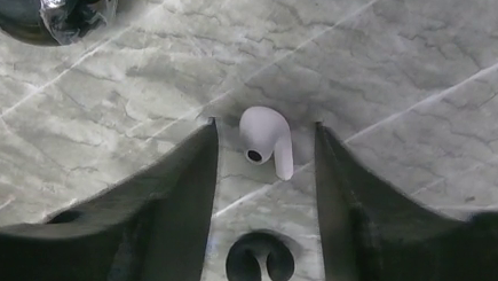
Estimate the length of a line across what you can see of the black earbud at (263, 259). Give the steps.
Actual span: about 2.6 cm
Endpoints: (226, 272), (289, 250)
Span in the image = sqrt((289 - 226)^2 + (272 - 250)^2) = 67 px
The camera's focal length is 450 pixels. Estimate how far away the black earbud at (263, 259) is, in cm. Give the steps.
Distance from the camera = focal length * actual span / span in the image = 450 * 2.6 / 67 = 17.5 cm
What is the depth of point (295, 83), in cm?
14.8
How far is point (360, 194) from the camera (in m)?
0.09
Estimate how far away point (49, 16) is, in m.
0.11
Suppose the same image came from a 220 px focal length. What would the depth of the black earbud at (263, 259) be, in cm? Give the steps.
Distance from the camera = focal length * actual span / span in the image = 220 * 2.6 / 67 = 8.5 cm
